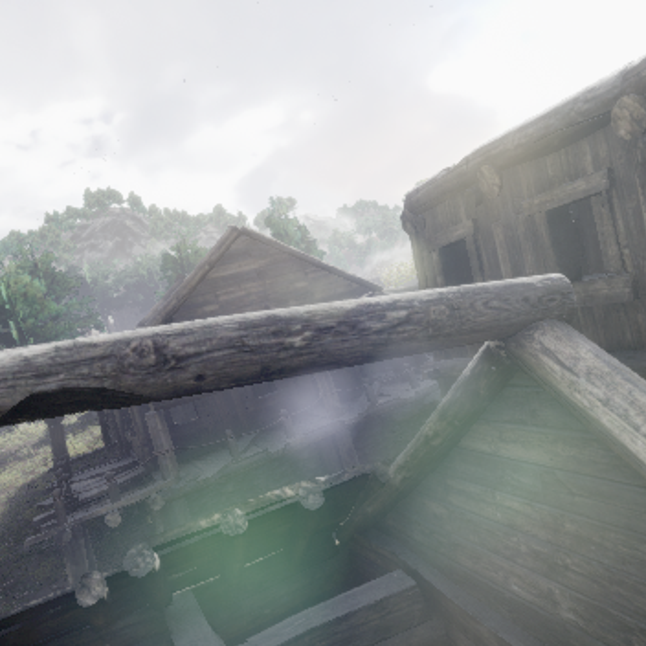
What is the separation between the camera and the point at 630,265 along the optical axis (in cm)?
616

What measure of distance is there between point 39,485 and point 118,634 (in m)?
19.6

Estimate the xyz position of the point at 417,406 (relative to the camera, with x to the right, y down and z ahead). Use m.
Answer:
(2.86, 2.49, 17.26)

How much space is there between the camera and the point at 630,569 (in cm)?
361

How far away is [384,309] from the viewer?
3.90 meters

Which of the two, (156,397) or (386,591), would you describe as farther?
(386,591)

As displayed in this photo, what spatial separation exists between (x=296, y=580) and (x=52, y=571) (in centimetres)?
1238

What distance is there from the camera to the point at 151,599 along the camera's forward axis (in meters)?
6.61

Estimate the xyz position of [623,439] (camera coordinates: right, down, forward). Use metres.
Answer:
(1.78, 0.69, 3.34)

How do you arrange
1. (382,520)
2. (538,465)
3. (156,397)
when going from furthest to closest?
1. (382,520)
2. (538,465)
3. (156,397)

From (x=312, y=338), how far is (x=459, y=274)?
20.1 feet

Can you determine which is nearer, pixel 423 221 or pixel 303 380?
pixel 423 221

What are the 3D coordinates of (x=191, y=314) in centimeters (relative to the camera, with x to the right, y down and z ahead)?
(-381, -23, 1765)

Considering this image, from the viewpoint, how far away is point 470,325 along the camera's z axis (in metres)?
4.02

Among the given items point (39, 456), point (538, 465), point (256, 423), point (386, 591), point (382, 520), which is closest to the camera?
point (538, 465)

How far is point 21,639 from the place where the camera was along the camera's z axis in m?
6.37

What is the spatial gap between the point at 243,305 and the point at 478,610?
1392 cm

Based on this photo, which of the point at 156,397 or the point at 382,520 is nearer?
the point at 156,397

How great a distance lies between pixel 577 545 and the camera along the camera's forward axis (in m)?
4.04

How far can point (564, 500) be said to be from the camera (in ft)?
13.4

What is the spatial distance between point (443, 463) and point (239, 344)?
2920mm

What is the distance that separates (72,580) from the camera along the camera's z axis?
13.2 m

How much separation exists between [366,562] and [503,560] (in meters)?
3.21
